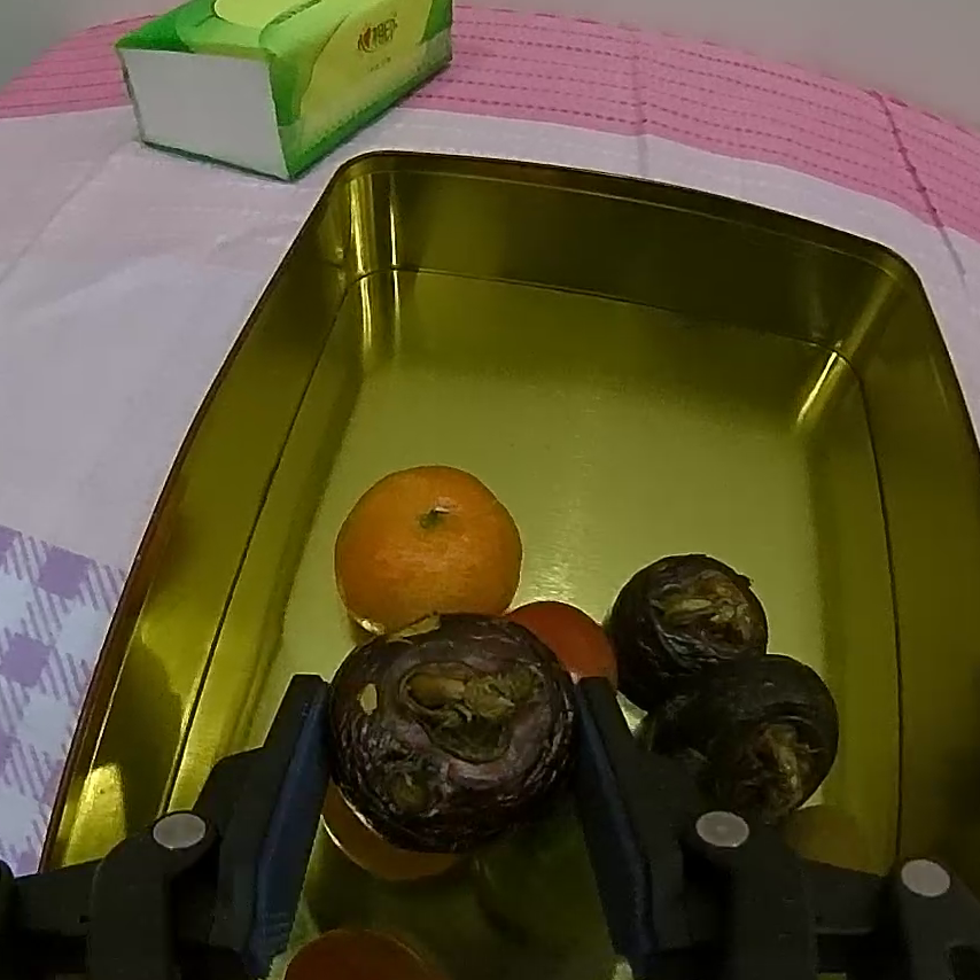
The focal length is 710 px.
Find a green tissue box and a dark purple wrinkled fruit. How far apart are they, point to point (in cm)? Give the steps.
Green tissue box: at (265, 70), depth ≈ 21.9 cm
Dark purple wrinkled fruit: at (450, 717), depth ≈ 9.9 cm
Difference across the image ≈ 20.6 cm
Depth difference = 21.9 − 9.9 = 12.0 cm
Total distance = √(difference across the image² + depth difference²) = √(20.6² + 12.0²) = 23.8 cm
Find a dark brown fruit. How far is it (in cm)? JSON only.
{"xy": [755, 728], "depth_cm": 12.0}
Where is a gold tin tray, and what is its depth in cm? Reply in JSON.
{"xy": [667, 370], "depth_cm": 20.6}
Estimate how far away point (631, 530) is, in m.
0.18
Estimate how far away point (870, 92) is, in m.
0.32
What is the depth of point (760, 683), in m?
0.12
